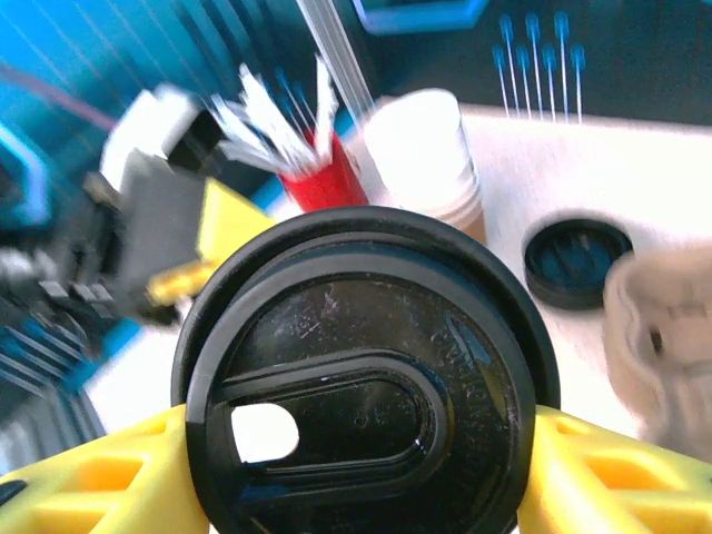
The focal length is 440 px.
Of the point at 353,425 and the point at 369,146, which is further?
the point at 369,146

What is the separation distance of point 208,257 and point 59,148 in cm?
56.0

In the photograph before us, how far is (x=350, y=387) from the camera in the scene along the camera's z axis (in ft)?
0.287

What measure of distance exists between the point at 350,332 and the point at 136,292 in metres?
0.135

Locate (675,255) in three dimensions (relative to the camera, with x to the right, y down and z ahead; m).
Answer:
(0.214, -0.011, 0.290)

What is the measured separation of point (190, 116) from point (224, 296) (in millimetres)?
185

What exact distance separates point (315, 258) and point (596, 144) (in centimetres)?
56.8

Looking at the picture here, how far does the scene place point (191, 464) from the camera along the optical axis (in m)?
0.068

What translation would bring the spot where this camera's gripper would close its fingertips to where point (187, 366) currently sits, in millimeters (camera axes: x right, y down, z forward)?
(-38, -14, 1)

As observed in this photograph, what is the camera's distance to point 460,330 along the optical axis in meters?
0.083

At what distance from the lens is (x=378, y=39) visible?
731 mm

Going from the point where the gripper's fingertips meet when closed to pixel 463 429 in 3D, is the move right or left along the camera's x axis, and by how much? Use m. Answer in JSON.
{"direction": "right", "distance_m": 0.019}

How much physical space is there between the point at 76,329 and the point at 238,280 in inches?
28.17

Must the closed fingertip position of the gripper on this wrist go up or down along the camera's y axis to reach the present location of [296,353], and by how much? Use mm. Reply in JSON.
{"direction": "up", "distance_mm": 18}

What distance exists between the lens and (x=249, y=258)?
9.5 cm

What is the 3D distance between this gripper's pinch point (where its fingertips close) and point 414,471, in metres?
0.014

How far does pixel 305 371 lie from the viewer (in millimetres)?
86

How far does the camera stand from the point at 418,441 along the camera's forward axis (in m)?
0.086

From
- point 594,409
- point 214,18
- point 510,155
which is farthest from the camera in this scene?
point 214,18

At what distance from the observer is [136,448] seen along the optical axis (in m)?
0.073

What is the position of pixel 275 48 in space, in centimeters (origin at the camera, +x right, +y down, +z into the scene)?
(-14.0, -38.1, 73.8)

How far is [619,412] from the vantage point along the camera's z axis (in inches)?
13.50

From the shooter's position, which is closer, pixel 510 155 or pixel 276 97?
pixel 510 155

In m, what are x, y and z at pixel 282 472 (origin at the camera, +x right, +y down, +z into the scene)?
(-0.015, 0.041, 0.088)

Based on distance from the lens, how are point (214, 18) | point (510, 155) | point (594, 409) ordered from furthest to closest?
point (214, 18)
point (510, 155)
point (594, 409)

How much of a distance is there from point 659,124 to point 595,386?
0.353m

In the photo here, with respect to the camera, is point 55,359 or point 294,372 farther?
point 55,359
